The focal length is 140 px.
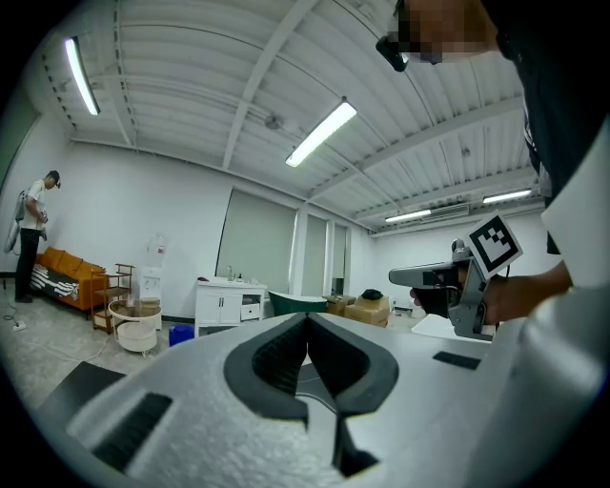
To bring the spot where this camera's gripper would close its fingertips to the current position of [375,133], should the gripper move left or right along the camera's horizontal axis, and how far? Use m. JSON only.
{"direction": "right", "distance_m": 0.958}

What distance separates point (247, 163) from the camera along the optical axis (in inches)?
96.55

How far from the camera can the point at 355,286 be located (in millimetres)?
4335

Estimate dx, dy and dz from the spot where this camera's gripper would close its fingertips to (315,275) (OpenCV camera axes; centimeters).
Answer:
(24.2, 80.0, 351.7)

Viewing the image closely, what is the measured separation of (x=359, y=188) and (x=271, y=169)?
1.929 m

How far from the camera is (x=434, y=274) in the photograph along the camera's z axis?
0.160m

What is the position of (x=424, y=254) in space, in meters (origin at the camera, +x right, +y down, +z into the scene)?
(3.759, 0.385, 3.767)

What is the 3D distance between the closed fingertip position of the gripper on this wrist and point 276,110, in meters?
2.188

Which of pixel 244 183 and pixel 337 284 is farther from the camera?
pixel 337 284

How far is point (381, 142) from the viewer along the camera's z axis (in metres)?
1.714

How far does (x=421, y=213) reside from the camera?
2.879m

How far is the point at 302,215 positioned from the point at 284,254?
41.43 inches

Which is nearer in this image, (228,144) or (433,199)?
(228,144)

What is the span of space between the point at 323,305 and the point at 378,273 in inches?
123.90

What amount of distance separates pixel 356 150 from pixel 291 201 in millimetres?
1911

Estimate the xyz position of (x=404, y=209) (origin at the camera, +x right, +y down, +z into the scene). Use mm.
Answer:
(2684, -910, 3390)

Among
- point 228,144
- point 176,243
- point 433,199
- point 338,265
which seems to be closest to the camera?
point 228,144

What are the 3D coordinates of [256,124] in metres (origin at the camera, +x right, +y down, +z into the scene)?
(-0.674, -1.653, 1.614)

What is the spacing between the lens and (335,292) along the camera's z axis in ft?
13.596

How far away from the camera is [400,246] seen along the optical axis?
442.8 cm

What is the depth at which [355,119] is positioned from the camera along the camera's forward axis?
1444 mm

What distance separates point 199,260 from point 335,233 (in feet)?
11.693

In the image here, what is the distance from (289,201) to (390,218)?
2.727 meters

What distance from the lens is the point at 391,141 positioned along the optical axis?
1656 millimetres

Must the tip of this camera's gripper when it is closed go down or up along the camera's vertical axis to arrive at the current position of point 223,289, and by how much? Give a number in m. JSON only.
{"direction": "down", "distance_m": 0.607}

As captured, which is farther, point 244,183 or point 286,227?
point 286,227

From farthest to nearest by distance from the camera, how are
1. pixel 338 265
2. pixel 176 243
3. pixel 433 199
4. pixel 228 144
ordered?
pixel 338 265 → pixel 433 199 → pixel 176 243 → pixel 228 144
